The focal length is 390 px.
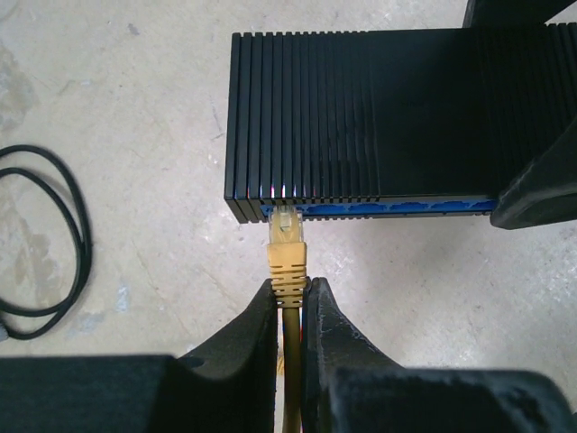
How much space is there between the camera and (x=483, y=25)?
0.136m

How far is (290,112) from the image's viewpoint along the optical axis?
13.0cm

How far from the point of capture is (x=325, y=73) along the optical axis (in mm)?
133

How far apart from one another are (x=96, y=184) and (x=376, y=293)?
0.216 m

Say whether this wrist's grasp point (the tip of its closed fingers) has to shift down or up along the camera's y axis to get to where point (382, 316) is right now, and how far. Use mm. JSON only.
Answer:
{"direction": "down", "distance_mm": 35}

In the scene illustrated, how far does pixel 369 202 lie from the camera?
0.425ft

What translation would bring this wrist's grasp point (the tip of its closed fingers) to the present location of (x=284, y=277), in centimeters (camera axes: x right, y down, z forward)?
(-0.5, -0.5, -1.9)

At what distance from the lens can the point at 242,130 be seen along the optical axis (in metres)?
0.128

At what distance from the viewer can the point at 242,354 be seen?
0.080 m

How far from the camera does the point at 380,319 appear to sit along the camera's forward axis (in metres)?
0.232

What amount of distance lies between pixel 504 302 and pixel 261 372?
0.179 meters

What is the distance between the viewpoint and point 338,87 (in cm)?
13.2

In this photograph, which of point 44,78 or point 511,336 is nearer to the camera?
point 511,336

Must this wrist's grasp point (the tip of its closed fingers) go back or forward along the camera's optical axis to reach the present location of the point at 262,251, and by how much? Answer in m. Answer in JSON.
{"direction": "forward", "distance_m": 0.107}

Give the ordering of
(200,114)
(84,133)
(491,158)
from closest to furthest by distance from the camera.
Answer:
(491,158), (200,114), (84,133)

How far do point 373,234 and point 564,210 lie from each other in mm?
137

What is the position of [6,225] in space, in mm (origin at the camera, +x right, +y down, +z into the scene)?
(-224, 7, 325)

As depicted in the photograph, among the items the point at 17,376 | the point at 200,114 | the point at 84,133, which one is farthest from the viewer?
the point at 84,133

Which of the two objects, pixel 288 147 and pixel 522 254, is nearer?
pixel 288 147

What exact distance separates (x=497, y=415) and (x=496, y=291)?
0.208 m

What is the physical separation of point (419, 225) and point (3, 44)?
34.5 centimetres

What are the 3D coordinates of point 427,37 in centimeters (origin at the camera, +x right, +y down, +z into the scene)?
(5.0, -6.5, 13.6)

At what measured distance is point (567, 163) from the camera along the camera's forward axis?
0.078 metres

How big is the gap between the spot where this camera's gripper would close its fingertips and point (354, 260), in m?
0.095

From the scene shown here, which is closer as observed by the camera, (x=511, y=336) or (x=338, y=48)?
(x=338, y=48)

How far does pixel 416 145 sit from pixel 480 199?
0.028 m

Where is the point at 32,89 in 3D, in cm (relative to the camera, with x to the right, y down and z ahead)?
(-19.6, -9.7, 31.3)
